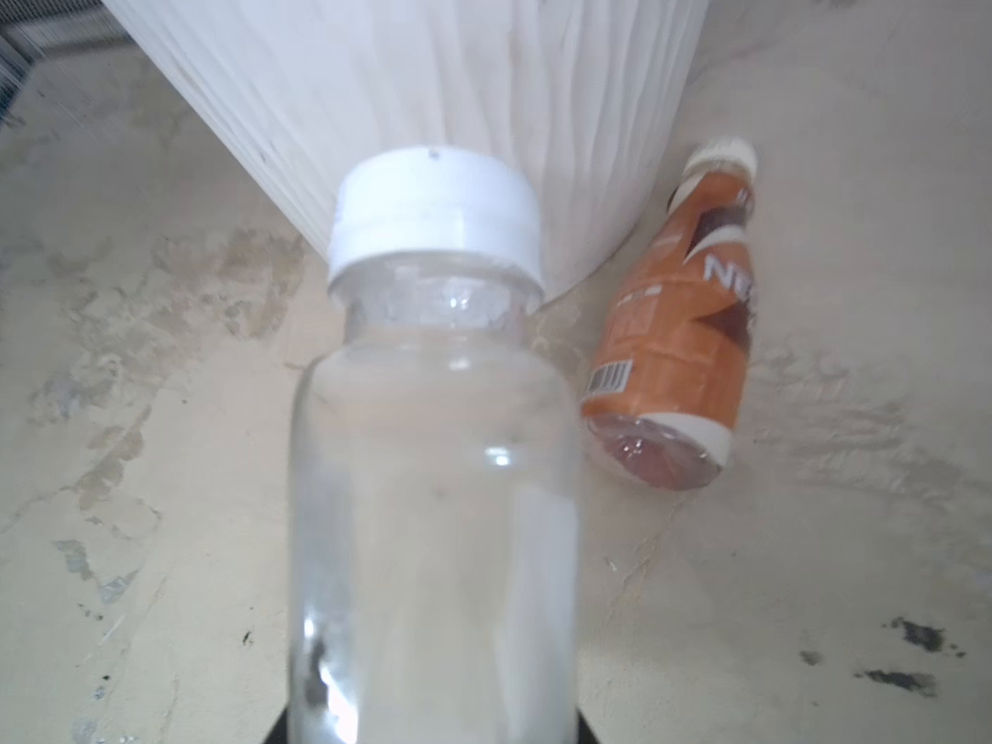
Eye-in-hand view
[request] Which direction, right or left, in the image should the white cap seen at [422, 197] be carried to place it onto the orange-labelled bottle seen at [670, 363]?
[reply] Right
[request] Suppose the white cap seen at [422, 197] and the orange-labelled bottle seen at [670, 363] swapped positions. From the camera's view, which side of the white cap seen at [422, 197] would the orange-labelled bottle seen at [670, 363] sit on, left or right?
[reply] Left
[request] Suppose a leash fixed at the camera lets a toy go as far as the white cap seen at [422, 197] at most. Could the toy get to the orange-labelled bottle seen at [670, 363]?
[reply] No
[request] With equal real widths, which would appear narrower in the image: the orange-labelled bottle seen at [670, 363] or the white cap seen at [422, 197]?
[reply] The orange-labelled bottle
